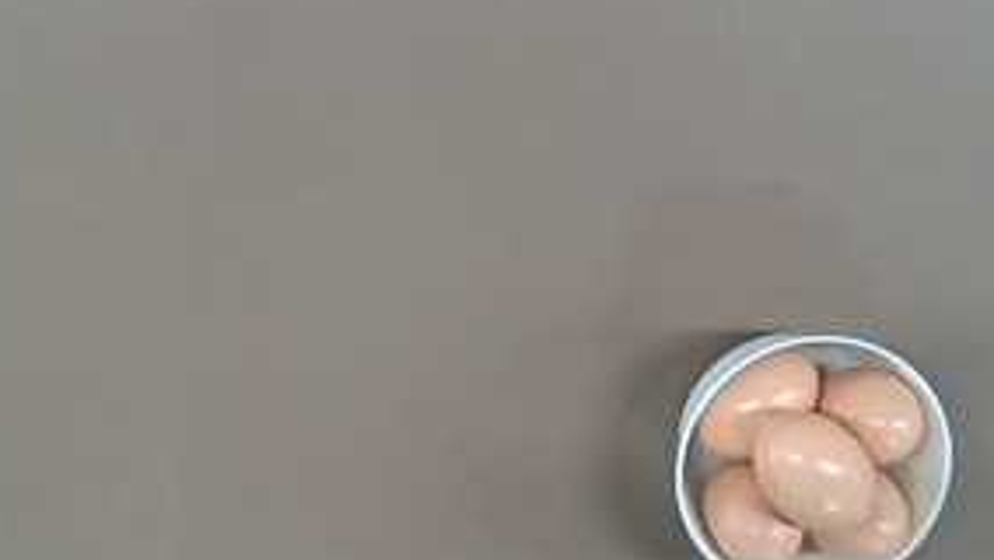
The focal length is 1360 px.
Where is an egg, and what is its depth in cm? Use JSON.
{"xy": [778, 379], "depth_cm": 57.8}
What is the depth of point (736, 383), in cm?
58.1
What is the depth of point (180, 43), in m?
0.576
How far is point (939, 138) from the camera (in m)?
0.596
